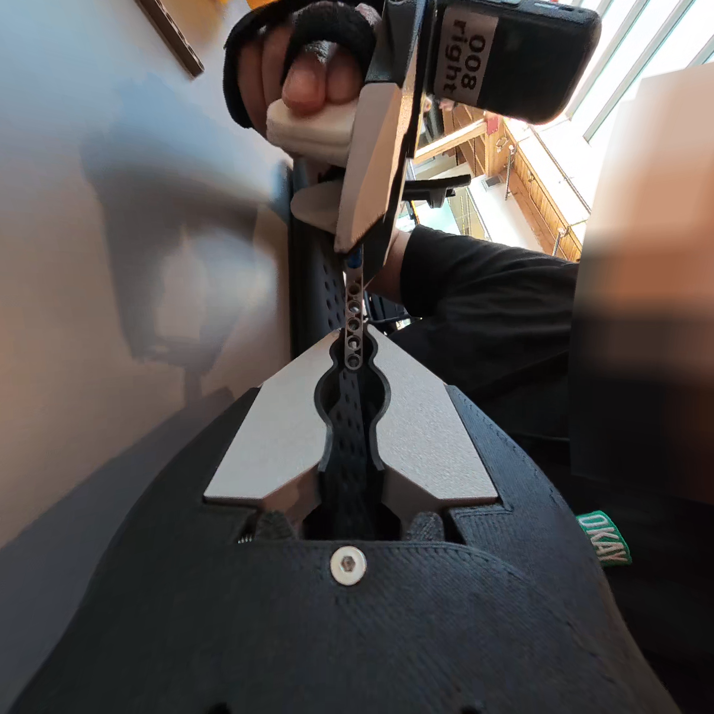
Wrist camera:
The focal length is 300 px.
- Where along the depth axis is the blue pin seen at 354,260, counting from the camera? No need to be exact.
- 12 centimeters.
- I want to know how far the spot at 61,207 is from the blue pin seen at 354,260. No need to be exact.
- 11 centimeters.
- If I'm looking through this camera, how far away is the spot at 61,207? No need to be exact.
- 11 centimeters.
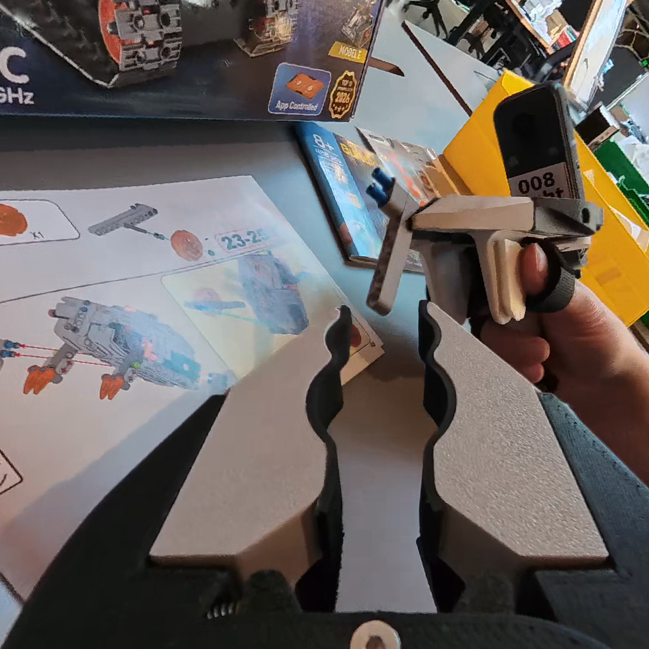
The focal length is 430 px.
- Where along the depth axis is the open instruction booklet seen at 107,312, counting from the camera? No need to be exact.
- 17 centimeters.
- I want to know how far the spot at 352,94 is from the open instruction booklet seen at 107,312. No need to be exact.
- 24 centimeters.
- If I'm looking through this camera, how far away is the spot at 37,120? No need to be exact.
- 20 centimeters.
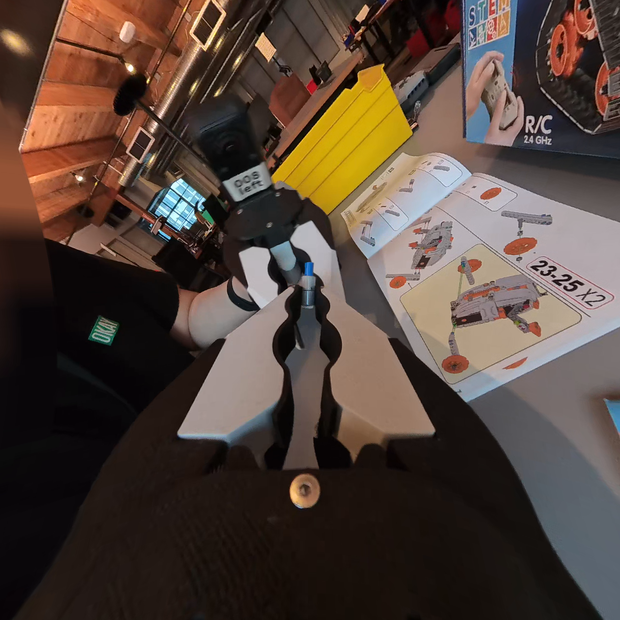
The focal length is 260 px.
- Where along the depth axis is the grey holed beam seen at 308,297, counting from the camera? No need to be exact.
- 14 centimeters.
- I want to know how far the blue pin seen at 308,268 is from the grey table seen at 542,460. No need to be exact.
- 14 centimeters.
- If I'm looking through this camera, how far away is the grey table seen at 542,460? No need to be exact.
- 11 centimeters.
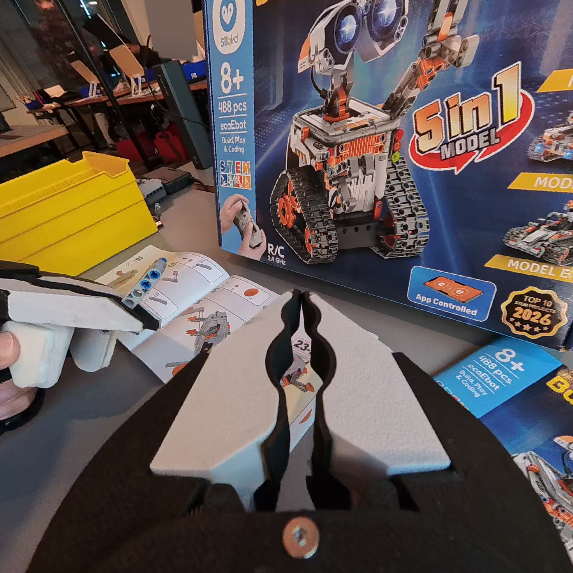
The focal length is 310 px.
- Where along the depth axis is the yellow bin seen at 54,212, counting from the camera? No need to be exact.
- 41 centimeters.
- I want to know how far the grey table seen at 34,471 is from the large blue kit box seen at 438,127. No need to be exact.
- 35 centimeters.
- If I'm looking through this camera, how far away is the spot at 387,282? No need to be exact.
- 23 centimeters.
